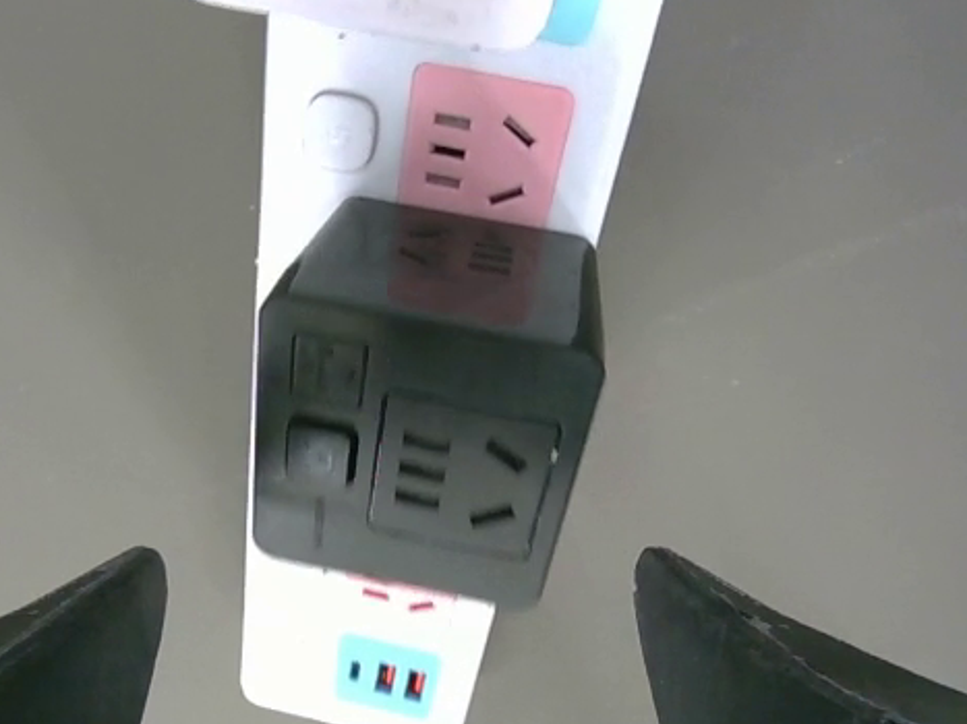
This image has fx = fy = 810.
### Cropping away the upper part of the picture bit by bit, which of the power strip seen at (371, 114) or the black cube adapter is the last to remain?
The black cube adapter

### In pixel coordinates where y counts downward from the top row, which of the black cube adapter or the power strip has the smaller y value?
The power strip

